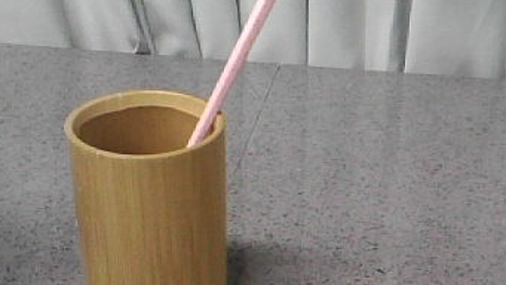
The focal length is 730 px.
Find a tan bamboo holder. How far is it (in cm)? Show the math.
Position in the image: (149, 192)
Opposite edges: (79, 224), (226, 222)
Apparent size = sqrt((226 - 79)^2 + (224 - 222)^2) = 147 px
Real size: about 7.8 cm
Depth = focal length * real size / apparent size = 730 * 7.8 / 147 = 38.7 cm
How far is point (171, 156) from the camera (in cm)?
36.3
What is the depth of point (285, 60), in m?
0.820
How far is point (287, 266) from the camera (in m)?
0.498
